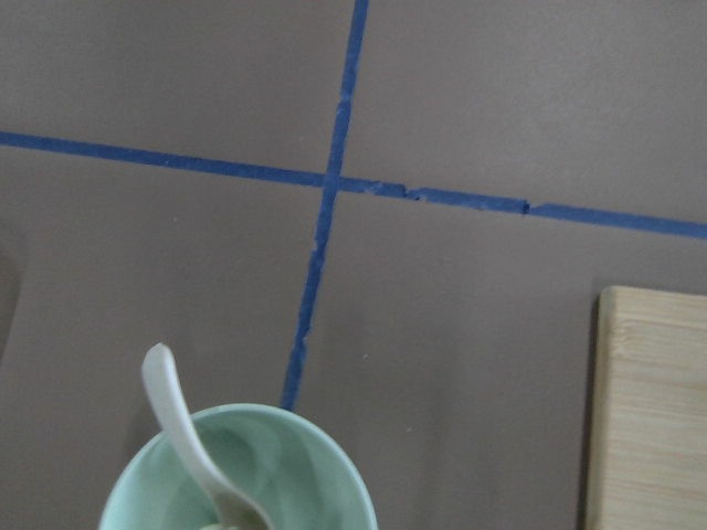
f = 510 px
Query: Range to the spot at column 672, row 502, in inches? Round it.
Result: 11 inches
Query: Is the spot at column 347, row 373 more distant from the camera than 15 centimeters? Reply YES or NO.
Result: YES
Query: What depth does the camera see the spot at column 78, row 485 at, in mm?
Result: 316 millimeters
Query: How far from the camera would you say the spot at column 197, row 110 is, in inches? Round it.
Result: 14 inches
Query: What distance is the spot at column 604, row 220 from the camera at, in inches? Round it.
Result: 13 inches
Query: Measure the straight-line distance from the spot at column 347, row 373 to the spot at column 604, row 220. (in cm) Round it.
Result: 20 centimeters
